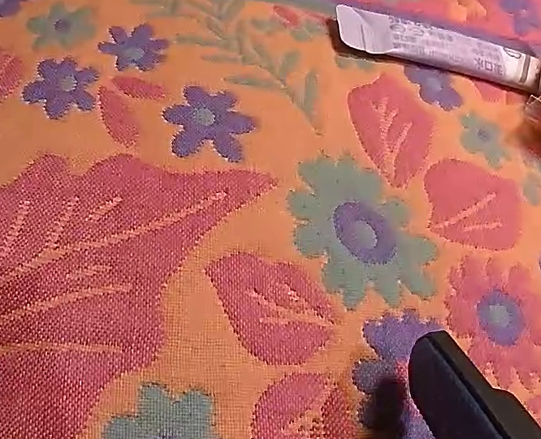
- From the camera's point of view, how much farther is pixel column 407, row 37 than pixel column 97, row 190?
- 68 millimetres.
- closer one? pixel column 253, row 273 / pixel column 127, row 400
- Pixel column 127, row 400.
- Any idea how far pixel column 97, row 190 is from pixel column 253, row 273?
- 49 millimetres.
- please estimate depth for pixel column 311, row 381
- 119 millimetres.
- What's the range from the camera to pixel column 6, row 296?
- 110 millimetres.
